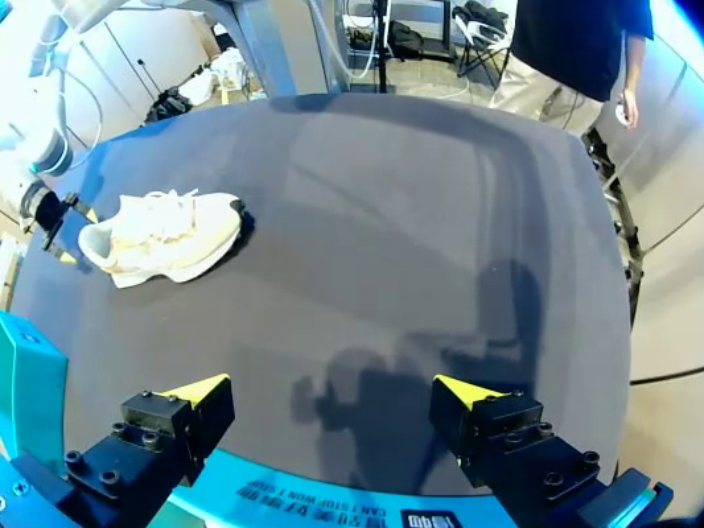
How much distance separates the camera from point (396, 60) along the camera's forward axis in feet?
6.115

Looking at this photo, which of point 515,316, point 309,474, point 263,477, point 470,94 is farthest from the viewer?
point 470,94

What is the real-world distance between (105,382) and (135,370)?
0.094 meters

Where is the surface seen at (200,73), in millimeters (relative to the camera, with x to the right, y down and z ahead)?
(-1462, -1935, 1994)

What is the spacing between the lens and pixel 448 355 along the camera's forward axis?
0.963ft

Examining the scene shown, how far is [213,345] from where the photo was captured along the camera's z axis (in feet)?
1.043

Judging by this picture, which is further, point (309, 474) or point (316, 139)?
point (316, 139)

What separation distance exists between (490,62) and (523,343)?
2630 millimetres

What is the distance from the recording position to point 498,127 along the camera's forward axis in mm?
431

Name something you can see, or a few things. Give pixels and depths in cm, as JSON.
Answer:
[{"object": "shoe", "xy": [165, 234], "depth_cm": 30.3}]

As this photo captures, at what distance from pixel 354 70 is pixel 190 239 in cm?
204.6

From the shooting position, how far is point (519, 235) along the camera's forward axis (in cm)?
34.4

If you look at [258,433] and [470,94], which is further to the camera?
[470,94]

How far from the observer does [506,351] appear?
287 mm

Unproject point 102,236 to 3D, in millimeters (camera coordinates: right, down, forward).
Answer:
(-379, -47, 298)

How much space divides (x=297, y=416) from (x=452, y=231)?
11.78 inches

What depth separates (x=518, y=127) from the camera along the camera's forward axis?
16.95 inches

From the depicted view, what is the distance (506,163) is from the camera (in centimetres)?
39.5
